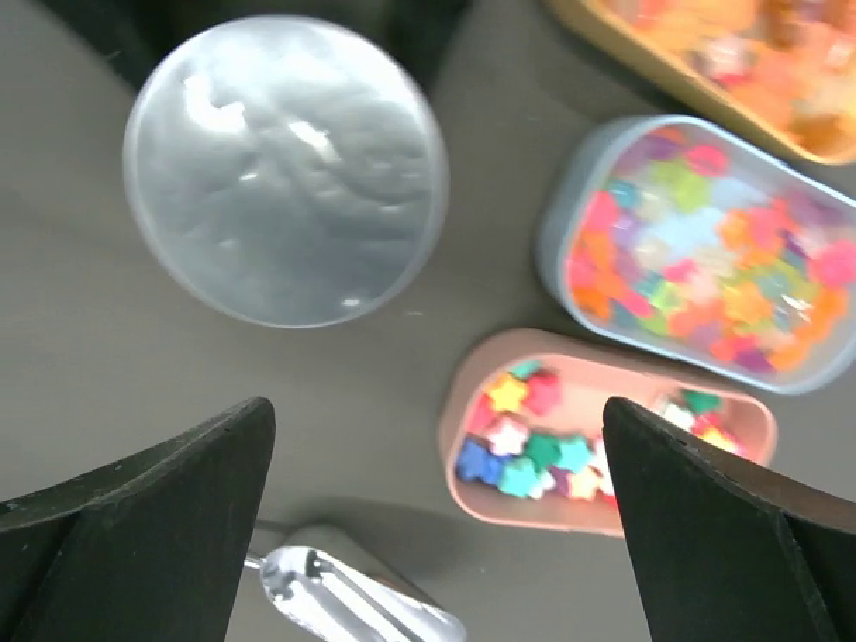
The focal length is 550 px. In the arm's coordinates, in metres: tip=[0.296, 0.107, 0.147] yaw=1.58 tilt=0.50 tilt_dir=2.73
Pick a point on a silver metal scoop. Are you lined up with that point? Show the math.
Silver metal scoop: at (324, 583)
Spot straight below the gripper: (378, 270)
Error right in the image ≈ -0.040 m
Error up in the image ≈ -0.159 m
Image right, in the arm's axes = (cos(yaw), sin(yaw)) = (cos(1.58), sin(1.58)) = (-0.009, 1.000)
Image up, in the arm's axes = (-sin(yaw), cos(yaw)) = (-1.000, -0.009)
Move = error right × image right + error up × image up = -0.040 × (-0.009, 1.000) + (-0.159) × (-1.000, -0.009) = (0.159, -0.039) m
Target = tip + move = (0.296, 0.107) + (0.159, -0.039) = (0.455, 0.068) m
Distance to move = √(0.159² + (-0.039)²) = 0.164 m
Lined up (within 0.02 m)? 0.164 ≥ 0.02, so no
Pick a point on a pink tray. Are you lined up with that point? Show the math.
Pink tray: at (586, 400)
Spot straight below the gripper: (378, 270)
Error right in the image ≈ 0.116 m
Error up in the image ≈ -0.082 m
Image right, in the arm's axes = (cos(yaw), sin(yaw)) = (cos(1.58), sin(1.58)) = (-0.009, 1.000)
Image up, in the arm's axes = (-sin(yaw), cos(yaw)) = (-1.000, -0.009)
Move = error right × image right + error up × image up = 0.116 × (-0.009, 1.000) + (-0.082) × (-1.000, -0.009) = (0.081, 0.117) m
Target = tip + move = (0.296, 0.107) + (0.081, 0.117) = (0.377, 0.224) m
Distance to move = √(0.081² + 0.117²) = 0.142 m
Lined up (within 0.02 m)? 0.142 ≥ 0.02, so no
